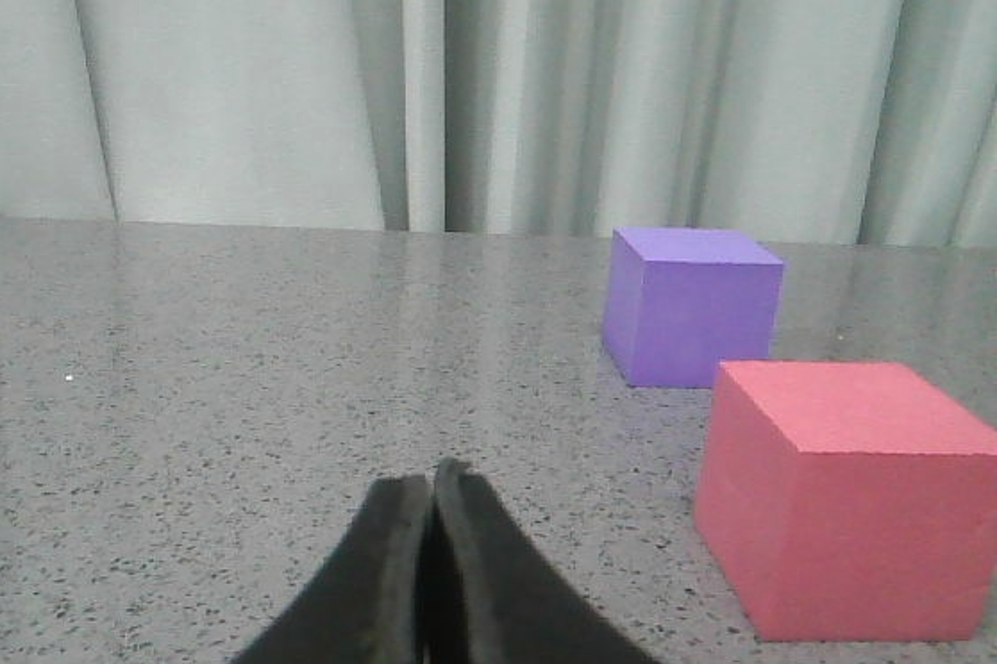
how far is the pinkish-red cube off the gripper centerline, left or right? right 11.0 cm
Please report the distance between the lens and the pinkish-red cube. 22.7 cm
